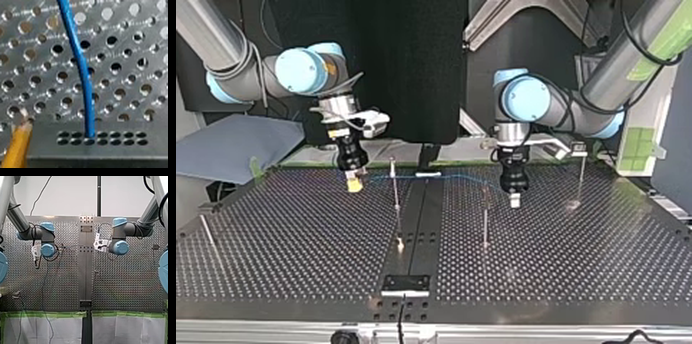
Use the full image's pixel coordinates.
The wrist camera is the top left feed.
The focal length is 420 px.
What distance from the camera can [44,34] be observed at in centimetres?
30.3

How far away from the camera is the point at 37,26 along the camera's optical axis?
11.85 inches

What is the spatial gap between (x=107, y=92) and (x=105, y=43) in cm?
3.7

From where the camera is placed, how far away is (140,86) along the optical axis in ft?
1.032

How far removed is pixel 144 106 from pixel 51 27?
0.298 feet

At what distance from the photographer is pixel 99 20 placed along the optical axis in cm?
30.2

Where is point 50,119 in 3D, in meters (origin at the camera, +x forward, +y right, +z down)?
(0.318, -0.025, 0.026)

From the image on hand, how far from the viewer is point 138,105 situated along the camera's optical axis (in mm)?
318

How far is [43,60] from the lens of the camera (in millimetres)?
307

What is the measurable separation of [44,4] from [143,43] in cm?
7.6

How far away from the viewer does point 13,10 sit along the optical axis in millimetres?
298

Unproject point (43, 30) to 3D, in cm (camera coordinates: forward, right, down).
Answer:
(30.2, -2.9, -3.8)

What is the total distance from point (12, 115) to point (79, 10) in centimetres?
9.2

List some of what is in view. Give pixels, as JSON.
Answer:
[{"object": "connector", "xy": [103, 147]}, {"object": "thin blue cable", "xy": [68, 18]}]

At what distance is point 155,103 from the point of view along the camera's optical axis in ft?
1.044
